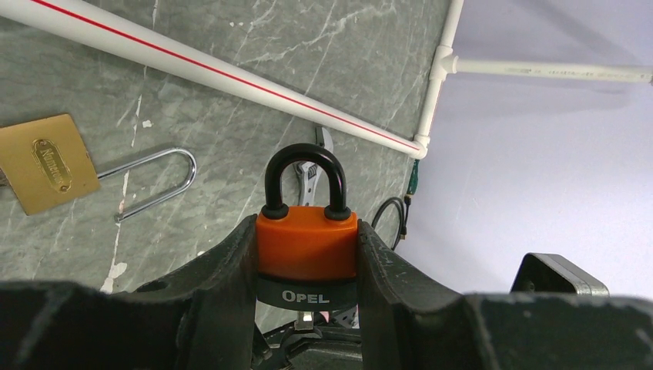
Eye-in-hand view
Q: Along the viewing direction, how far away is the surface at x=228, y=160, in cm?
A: 34.2
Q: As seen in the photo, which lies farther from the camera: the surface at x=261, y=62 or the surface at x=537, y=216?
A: surface at x=537, y=216
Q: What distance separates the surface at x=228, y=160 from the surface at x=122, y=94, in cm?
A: 11.5
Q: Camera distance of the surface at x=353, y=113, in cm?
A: 50.6
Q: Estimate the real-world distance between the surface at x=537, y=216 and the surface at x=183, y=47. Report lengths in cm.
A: 68.4
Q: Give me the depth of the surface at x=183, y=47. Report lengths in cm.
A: 25.4
